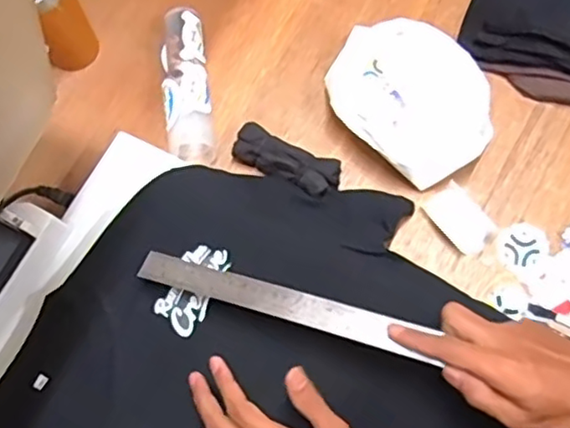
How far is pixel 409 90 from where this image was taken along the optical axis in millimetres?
749

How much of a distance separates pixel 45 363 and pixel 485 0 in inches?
24.09

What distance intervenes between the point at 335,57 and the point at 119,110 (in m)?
0.278

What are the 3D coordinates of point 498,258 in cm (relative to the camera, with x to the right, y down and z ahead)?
(23.6, 4.9, 69.8)

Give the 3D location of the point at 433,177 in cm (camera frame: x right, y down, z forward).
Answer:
(16.8, -4.2, 71.7)

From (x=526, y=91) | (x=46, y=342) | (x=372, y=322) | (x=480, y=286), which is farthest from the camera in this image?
(x=526, y=91)

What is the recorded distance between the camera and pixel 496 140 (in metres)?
0.736

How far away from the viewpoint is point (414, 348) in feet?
1.670

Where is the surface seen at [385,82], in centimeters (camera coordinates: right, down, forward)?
(12.0, -15.7, 75.9)

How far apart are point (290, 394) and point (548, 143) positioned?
1.440ft

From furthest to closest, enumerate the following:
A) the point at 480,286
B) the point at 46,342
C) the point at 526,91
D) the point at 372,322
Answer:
the point at 526,91 → the point at 480,286 → the point at 46,342 → the point at 372,322

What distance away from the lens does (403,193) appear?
0.723 meters

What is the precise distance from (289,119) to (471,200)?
23.8 cm

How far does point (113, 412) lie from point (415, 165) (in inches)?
16.14

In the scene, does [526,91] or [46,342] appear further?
[526,91]

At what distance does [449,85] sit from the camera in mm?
735

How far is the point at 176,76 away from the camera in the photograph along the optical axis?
0.752 m

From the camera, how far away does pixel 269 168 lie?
2.398 feet

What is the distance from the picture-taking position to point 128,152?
27.03 inches

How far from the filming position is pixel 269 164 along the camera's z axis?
728 mm

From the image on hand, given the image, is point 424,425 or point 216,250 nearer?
point 216,250

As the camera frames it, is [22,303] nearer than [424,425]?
Yes

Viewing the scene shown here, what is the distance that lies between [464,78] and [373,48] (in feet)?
0.376
